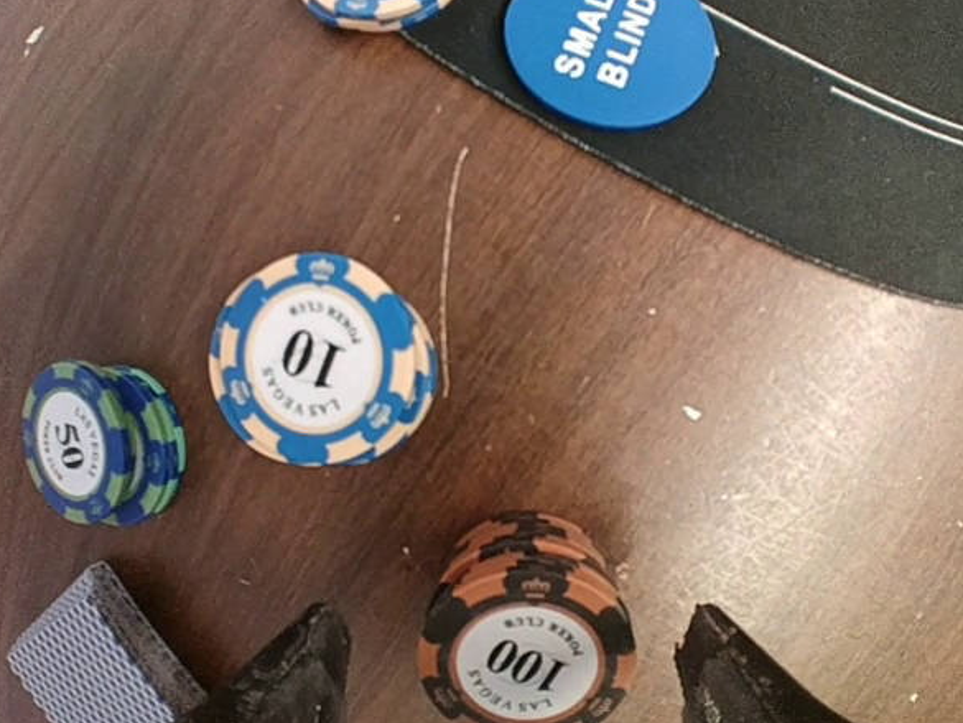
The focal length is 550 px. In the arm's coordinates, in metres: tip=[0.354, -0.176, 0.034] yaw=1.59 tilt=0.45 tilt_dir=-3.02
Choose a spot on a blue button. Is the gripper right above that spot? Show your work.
Blue button: at (611, 41)
Going straight down, the gripper lands at: (513, 638)
Gap right in the picture ~ 0.021 m
Gap up in the picture ~ 0.123 m
Picture right, in the arm's axes = (cos(yaw), sin(yaw)) = (cos(1.59), sin(1.59)) = (-0.019, 1.000)
Picture up, in the arm's axes = (-sin(yaw), cos(yaw)) = (-1.000, -0.019)
Move = gap right * picture right + gap up * picture up = 0.021 * (-0.019, 1.000) + 0.123 * (-1.000, -0.019) = (-0.123, 0.019) m
Target = tip + move = (0.354, -0.176) + (-0.123, 0.019) = (0.231, -0.157) m
Length of the move = sqrt((-0.123)**2 + 0.019**2) = 0.124 m
Lined up (within 0.02 m)? 0.124 >= 0.02, so no
